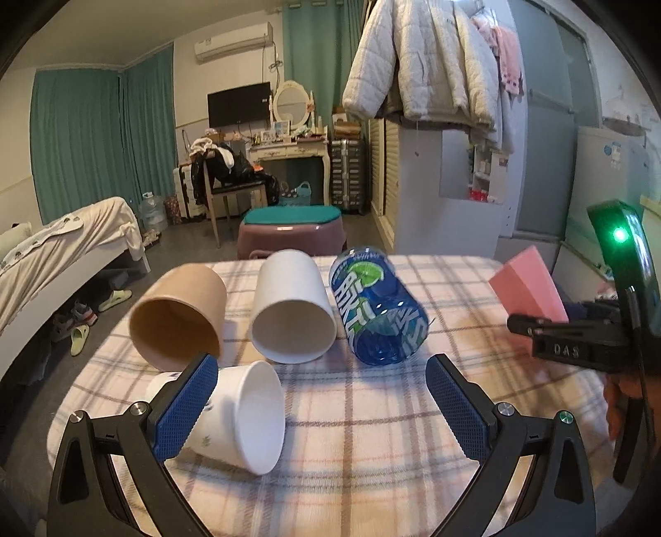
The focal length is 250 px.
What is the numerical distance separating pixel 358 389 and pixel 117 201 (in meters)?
1.728

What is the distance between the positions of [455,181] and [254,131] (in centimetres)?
213.0

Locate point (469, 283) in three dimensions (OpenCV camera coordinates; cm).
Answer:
(20.8, 0.1, 31.3)

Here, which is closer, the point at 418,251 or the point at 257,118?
the point at 418,251

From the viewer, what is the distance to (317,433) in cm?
16.0

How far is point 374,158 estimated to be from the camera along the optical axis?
196.9 cm

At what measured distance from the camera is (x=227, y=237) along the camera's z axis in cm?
198.6

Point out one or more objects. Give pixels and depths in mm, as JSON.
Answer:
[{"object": "small white cup", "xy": [243, 417], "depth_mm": 117}, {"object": "tan cup", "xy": [179, 316], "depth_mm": 256}, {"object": "blue jar", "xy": [378, 305], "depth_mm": 186}]

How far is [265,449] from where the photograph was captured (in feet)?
0.430

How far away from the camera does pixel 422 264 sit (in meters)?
0.363

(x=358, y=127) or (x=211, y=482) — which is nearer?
(x=211, y=482)

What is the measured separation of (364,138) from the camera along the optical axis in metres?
2.068

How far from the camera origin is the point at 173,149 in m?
2.471

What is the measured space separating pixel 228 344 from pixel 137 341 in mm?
95

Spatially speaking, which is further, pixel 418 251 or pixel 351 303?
pixel 418 251

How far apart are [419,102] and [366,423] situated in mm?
971

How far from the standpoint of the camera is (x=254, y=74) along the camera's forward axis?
6.417ft

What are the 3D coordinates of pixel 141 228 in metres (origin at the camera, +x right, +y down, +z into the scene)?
(-1.944, -0.587, 2.215)
